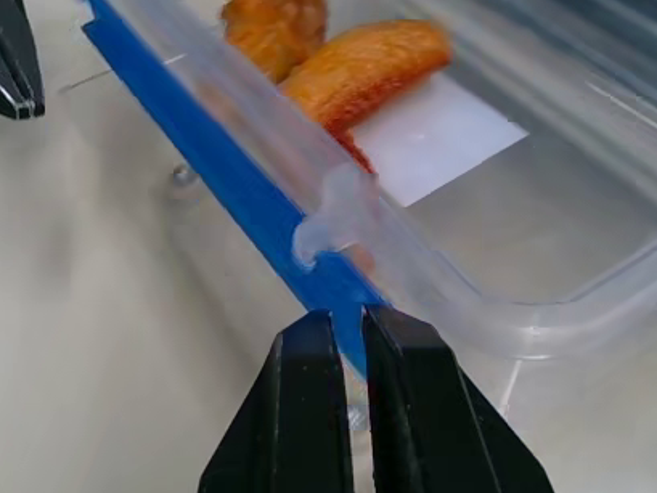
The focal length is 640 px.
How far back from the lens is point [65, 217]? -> about 25.6 cm
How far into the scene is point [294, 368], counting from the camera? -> about 7.4 cm
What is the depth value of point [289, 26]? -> about 22.0 cm
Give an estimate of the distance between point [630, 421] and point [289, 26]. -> about 16.5 cm
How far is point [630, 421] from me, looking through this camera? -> about 18.1 cm
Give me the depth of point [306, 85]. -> about 20.6 cm
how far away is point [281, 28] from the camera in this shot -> about 21.8 cm
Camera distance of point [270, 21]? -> about 21.7 cm
